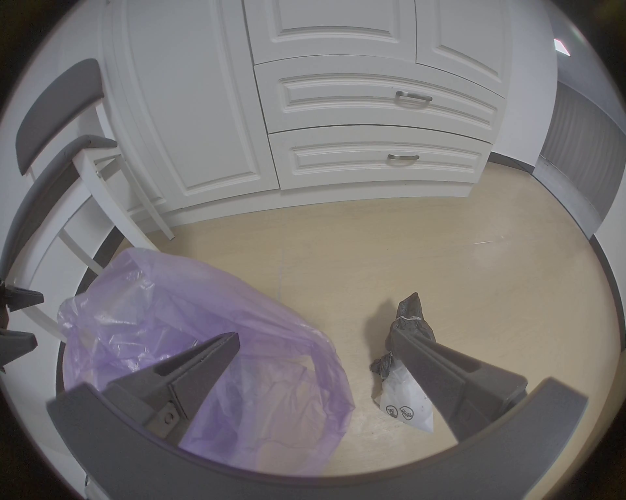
please estimate depth for the spot at (333, 109)
Answer:
13.7 in
Pick the farther one: the spot at (287, 145) or the spot at (176, 221).
Answer:
the spot at (176, 221)
What's the depth of the spot at (458, 240) in this frame?
Answer:
17.1 in
What's the distance to the spot at (442, 270) from the camera position?
Answer:
14.9 in
How far back from the lens is the spot at (299, 290)?
Answer:
15.5 in
What distance is the spot at (329, 308) from the camera at?
Answer:
14.1 in
